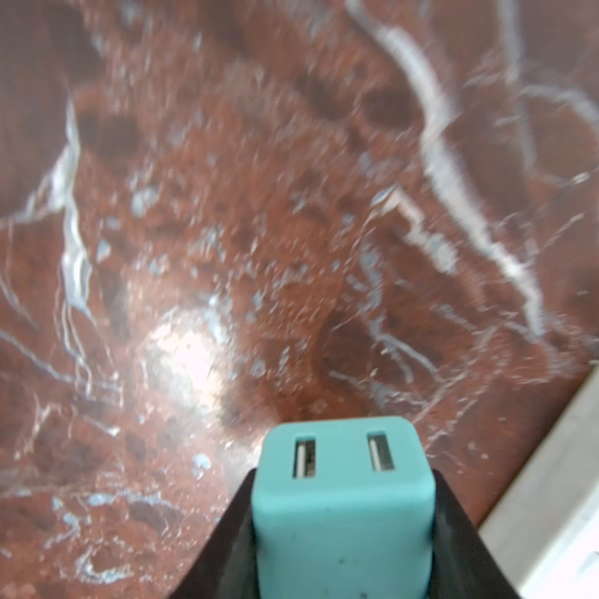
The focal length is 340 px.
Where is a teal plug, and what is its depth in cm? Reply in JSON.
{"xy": [343, 491], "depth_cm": 7.1}
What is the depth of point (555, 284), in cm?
12.7
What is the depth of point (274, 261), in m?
0.110
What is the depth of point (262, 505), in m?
0.069
